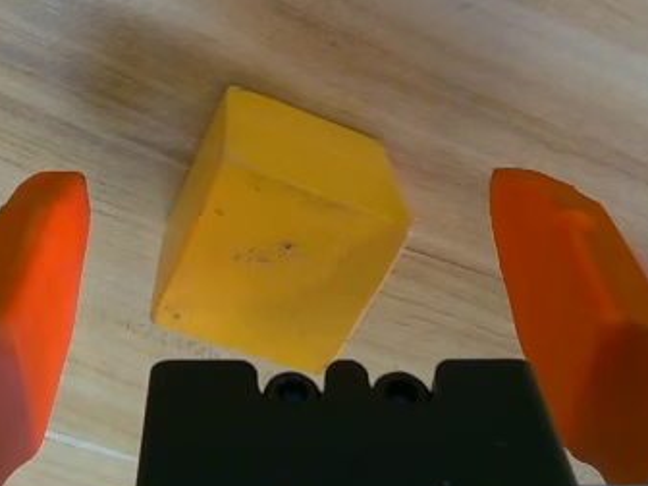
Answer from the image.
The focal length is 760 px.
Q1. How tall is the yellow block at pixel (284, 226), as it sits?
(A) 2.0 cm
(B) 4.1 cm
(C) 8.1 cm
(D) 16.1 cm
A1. (B)

